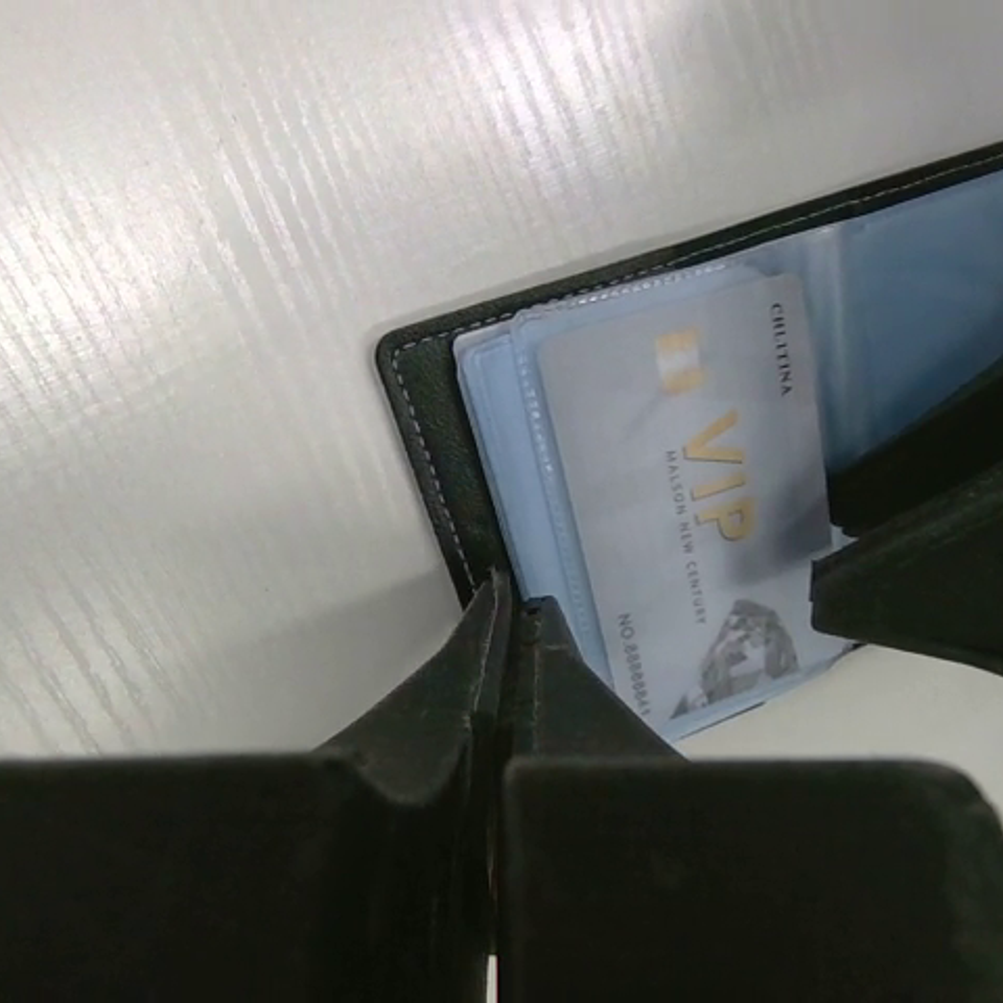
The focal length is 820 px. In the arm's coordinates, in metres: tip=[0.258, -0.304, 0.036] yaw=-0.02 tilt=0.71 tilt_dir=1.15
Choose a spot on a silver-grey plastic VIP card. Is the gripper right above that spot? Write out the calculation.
Silver-grey plastic VIP card: at (680, 402)
Spot straight below the gripper: (507, 589)
Error right in the picture: about 0.033 m
Error up in the picture: about 0.037 m
Picture right, in the arm's axes = (cos(yaw), sin(yaw)) = (cos(-0.02), sin(-0.02)) = (1.000, -0.020)
Picture up, in the arm's axes = (-sin(yaw), cos(yaw)) = (0.020, 1.000)
Move = error right * picture right + error up * picture up = 0.033 * (1.000, -0.020) + 0.037 * (0.020, 1.000) = (0.034, 0.036) m
Target = tip + move = (0.258, -0.304) + (0.034, 0.036) = (0.292, -0.268) m
Distance to move = sqrt(0.034^2 + 0.036^2) = 0.050 m
Lined up (within 0.02 m)? 0.050 >= 0.02, so no
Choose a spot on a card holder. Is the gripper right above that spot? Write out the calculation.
Card holder: at (955, 251)
Spot straight below the gripper: (507, 589)
Error right in the picture: about 0.098 m
Error up in the picture: about 0.066 m
Picture right, in the arm's axes = (cos(yaw), sin(yaw)) = (cos(-0.02), sin(-0.02)) = (1.000, -0.020)
Picture up, in the arm's axes = (-sin(yaw), cos(yaw)) = (0.020, 1.000)
Move = error right * picture right + error up * picture up = 0.098 * (1.000, -0.020) + 0.066 * (0.020, 1.000) = (0.099, 0.064) m
Target = tip + move = (0.258, -0.304) + (0.099, 0.064) = (0.357, -0.240) m
Distance to move = sqrt(0.099^2 + 0.064^2) = 0.118 m
Lined up (within 0.02 m)? 0.118 >= 0.02, so no
